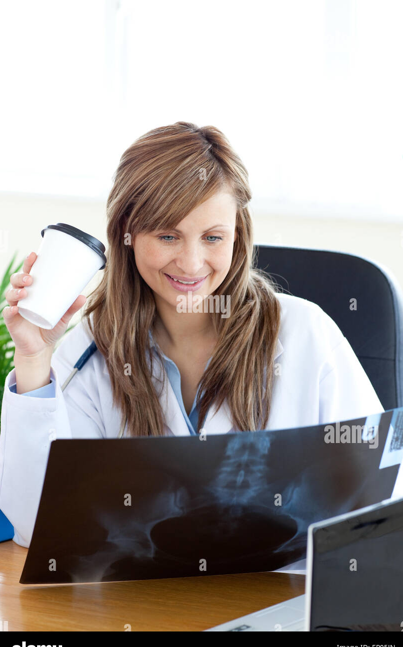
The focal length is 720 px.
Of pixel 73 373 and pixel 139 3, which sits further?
pixel 139 3

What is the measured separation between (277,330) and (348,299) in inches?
6.5

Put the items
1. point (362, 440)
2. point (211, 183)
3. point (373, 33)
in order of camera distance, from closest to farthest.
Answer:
1. point (362, 440)
2. point (211, 183)
3. point (373, 33)

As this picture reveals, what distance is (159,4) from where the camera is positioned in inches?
111

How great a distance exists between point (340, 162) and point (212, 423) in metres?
1.79

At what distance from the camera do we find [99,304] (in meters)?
1.48

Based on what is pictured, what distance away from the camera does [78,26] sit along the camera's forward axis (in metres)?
2.81

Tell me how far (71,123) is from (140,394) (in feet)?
5.98

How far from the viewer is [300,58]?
2771mm

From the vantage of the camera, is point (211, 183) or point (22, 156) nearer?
point (211, 183)

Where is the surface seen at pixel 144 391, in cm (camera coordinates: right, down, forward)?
(-11, 13, 132)

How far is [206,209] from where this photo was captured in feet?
4.06

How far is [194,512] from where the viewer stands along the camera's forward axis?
0.77 meters

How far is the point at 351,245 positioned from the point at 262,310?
1423 mm

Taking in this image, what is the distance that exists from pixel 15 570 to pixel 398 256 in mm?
2089

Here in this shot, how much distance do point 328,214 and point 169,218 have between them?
1.62m

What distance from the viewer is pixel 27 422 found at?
42.8 inches

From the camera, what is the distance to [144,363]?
53.9 inches

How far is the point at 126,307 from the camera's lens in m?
1.42

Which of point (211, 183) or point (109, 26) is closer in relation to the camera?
point (211, 183)

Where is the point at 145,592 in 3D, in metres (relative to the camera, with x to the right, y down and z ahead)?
(-0.07, 0.32, 0.85)

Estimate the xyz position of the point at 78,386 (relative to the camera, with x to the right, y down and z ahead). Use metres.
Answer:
(-0.23, 0.12, 1.36)

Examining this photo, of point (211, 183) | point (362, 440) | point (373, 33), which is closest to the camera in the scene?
point (362, 440)
